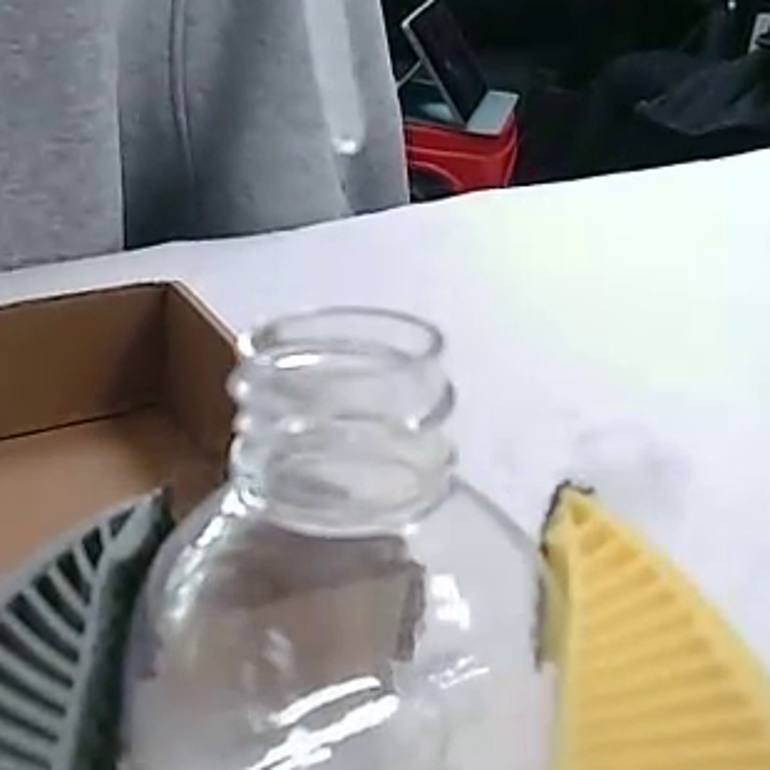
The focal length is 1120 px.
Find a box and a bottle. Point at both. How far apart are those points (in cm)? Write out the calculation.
Box: pixel (45, 411), depth ≈ 44.9 cm
Bottle: pixel (344, 676), depth ≈ 10.4 cm
Offset in the image plane ≈ 10.5 cm
Depth offset = 44.9 − 10.4 = 34.5 cm
Straight-line distance = √(offset in the image plane² + depth offset²) = √(10.5² + 34.5²) = 36.1 cm
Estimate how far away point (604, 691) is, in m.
0.092
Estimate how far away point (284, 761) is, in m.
0.102
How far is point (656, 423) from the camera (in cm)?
46.8
